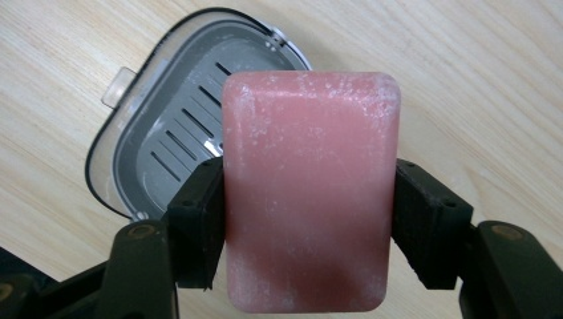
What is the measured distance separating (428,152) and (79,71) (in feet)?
0.789

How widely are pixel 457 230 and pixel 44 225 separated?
26.1 cm

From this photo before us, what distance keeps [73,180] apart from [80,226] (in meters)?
0.036

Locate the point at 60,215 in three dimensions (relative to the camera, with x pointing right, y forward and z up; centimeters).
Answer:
(-16.2, 21.0, -4.2)

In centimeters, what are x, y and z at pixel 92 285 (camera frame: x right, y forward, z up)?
(-4.2, 6.3, -2.8)

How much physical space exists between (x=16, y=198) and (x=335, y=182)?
0.243 m

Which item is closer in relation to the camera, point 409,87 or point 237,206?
point 237,206

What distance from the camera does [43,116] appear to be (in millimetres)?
195

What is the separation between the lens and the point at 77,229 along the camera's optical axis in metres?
0.212

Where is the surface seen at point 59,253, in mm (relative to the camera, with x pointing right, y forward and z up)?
(-167, 216, -71)

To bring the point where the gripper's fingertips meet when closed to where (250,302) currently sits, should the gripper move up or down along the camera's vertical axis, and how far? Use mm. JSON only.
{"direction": "down", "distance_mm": 38}

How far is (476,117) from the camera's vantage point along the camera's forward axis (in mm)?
193

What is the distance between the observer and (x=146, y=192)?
170 mm

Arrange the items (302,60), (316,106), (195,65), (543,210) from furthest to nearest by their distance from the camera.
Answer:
(543,210) → (195,65) → (302,60) → (316,106)

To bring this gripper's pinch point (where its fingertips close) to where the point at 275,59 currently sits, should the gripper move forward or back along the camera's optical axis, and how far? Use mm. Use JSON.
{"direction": "forward", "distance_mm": 37}

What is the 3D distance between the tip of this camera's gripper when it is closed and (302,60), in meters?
0.058

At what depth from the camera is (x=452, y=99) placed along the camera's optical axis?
7.49 inches

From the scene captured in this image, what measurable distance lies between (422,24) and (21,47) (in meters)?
0.257

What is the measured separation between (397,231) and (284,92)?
54mm

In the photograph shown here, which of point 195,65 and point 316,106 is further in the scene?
point 195,65

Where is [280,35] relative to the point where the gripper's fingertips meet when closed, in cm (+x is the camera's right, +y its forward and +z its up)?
(-0.9, 2.1, 6.4)

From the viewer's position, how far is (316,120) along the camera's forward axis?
0.078 metres

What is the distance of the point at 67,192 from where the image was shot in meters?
0.206

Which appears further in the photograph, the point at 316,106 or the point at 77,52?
the point at 77,52

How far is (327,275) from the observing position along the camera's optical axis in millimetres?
87

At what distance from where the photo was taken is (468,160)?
0.652 feet

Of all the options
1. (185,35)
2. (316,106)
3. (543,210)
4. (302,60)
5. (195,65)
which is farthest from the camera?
(543,210)
